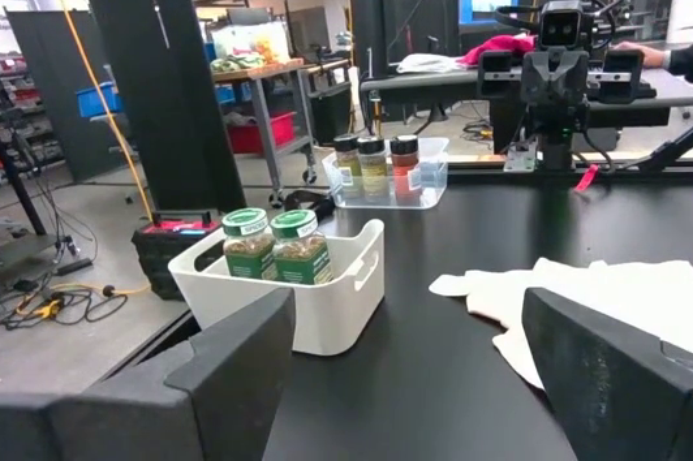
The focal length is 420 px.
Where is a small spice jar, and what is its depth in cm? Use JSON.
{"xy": [404, 143], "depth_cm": 65.4}
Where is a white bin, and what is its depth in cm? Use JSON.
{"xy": [338, 304], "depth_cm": 36.1}
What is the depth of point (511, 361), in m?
0.348
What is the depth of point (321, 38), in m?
4.971
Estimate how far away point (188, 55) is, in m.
2.566
